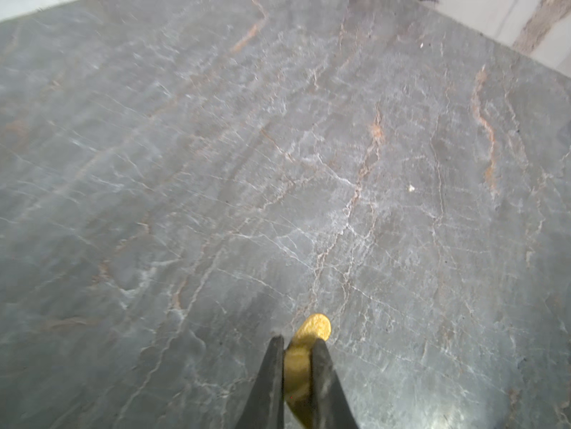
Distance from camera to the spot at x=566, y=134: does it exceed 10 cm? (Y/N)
Y
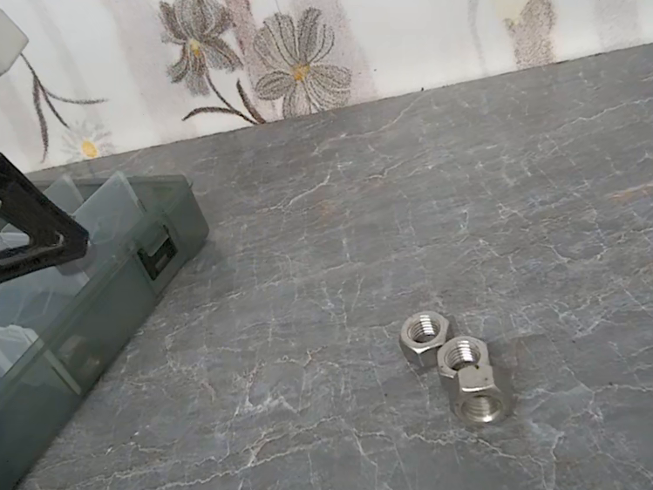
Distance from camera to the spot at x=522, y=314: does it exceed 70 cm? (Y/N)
N
